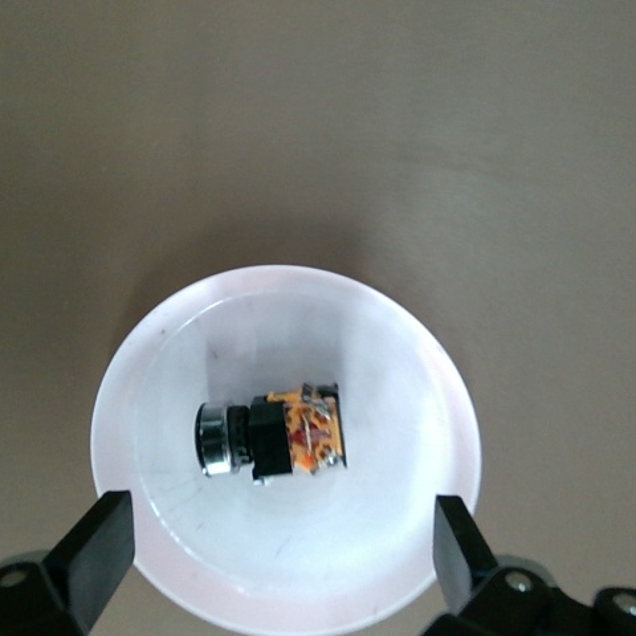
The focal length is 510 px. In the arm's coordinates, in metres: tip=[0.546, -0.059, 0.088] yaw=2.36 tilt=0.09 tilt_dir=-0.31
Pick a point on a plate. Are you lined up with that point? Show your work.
Plate: at (293, 325)
Spot straight below the gripper: (307, 432)
Offset right in the image ≈ -0.008 m
Offset up in the image ≈ 0.044 m
Image right, in the arm's axes = (cos(yaw), sin(yaw)) = (cos(2.36), sin(2.36)) = (-0.710, 0.704)
Image up, in the arm's axes = (-sin(yaw), cos(yaw)) = (-0.704, -0.710)
Move = offset right × image right + offset up × image up = -0.008 × (-0.710, 0.704) + 0.044 × (-0.704, -0.710) = (-0.025, -0.037) m
Target = tip + move = (0.546, -0.059) + (-0.025, -0.037) = (0.521, -0.096) m
Distance to move = √((-0.025)² + (-0.037)²) = 0.045 m
Lined up (within 0.02 m)? 0.045 ≥ 0.02, so no
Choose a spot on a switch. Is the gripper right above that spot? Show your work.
Switch: at (288, 436)
Spot straight below the gripper: (307, 432)
Offset right in the image ≈ -0.008 m
Offset up in the image ≈ -0.001 m
Image right, in the arm's axes = (cos(yaw), sin(yaw)) = (cos(2.36), sin(2.36)) = (-0.710, 0.704)
Image up, in the arm's axes = (-sin(yaw), cos(yaw)) = (-0.704, -0.710)
Move = offset right × image right + offset up × image up = -0.008 × (-0.710, 0.704) + (-0.001) × (-0.704, -0.710) = (0.006, -0.005) m
Target = tip + move = (0.546, -0.059) + (0.006, -0.005) = (0.552, -0.064) m
Distance to move = √(0.006² + (-0.005)²) = 0.008 m
Lined up (within 0.02 m)? 0.008 < 0.02, so yes
